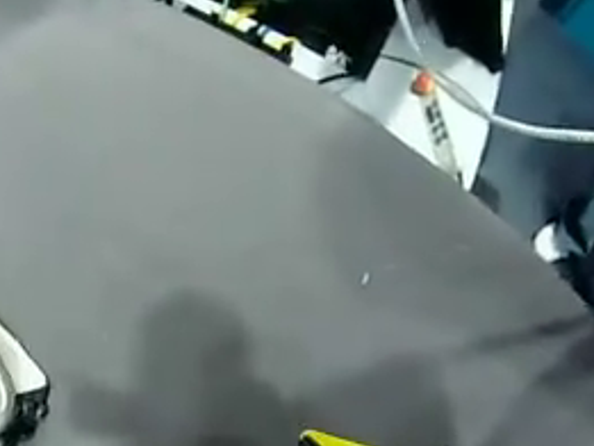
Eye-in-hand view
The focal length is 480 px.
### Where along the depth axis is pixel x=363, y=419, counting from the camera?
31.2 cm

### Given pixel x=121, y=262 and pixel x=529, y=158, return the one closer to the camera.
Pixel x=121, y=262

### In three-dimensional space, how far apart are pixel x=121, y=262 and pixel x=119, y=55?
17.7 cm

### From where this photo was taken, how far away is pixel x=433, y=249?
37.4 cm

### What's the range from the camera to pixel x=281, y=217?
34.6 cm

### I'm trying to figure out if pixel x=37, y=349 or pixel x=119, y=55 is closer to the camera. Which?
Pixel x=37, y=349

### Work out how far pixel x=363, y=419 is from pixel x=281, y=217.
15.3 cm

